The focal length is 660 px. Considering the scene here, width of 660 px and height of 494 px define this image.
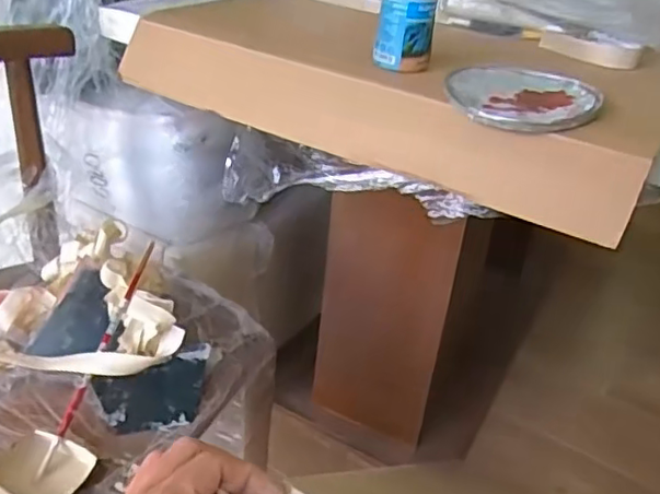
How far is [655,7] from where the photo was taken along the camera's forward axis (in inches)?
31.10

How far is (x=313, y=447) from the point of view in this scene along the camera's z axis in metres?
1.161

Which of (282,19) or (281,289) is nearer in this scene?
(282,19)

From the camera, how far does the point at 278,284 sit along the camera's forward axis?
49.41 inches

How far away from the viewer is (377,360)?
118.2 centimetres

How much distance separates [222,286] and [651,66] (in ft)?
2.255

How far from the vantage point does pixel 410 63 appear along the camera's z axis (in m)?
0.712

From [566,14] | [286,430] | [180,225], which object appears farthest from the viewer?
[286,430]

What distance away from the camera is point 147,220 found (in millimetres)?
1082

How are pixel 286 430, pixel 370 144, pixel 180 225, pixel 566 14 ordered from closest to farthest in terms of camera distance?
pixel 370 144 → pixel 566 14 → pixel 180 225 → pixel 286 430

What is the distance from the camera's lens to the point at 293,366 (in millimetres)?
1325

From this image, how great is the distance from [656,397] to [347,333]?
2.248ft

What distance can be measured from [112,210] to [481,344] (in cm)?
88.9

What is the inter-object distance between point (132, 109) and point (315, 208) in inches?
15.25

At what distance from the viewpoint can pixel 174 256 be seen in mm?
1046

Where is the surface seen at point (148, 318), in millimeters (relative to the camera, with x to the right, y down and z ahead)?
(-204, 80, 737)

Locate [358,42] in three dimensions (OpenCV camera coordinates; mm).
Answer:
(35, -251, 803)

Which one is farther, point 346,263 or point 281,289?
point 281,289

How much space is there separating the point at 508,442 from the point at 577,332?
925mm

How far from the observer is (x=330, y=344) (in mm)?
1222

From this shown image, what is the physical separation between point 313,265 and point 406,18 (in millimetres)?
658

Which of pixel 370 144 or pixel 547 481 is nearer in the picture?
pixel 370 144

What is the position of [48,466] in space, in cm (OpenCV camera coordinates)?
(-27.3, 21.3, 63.8)
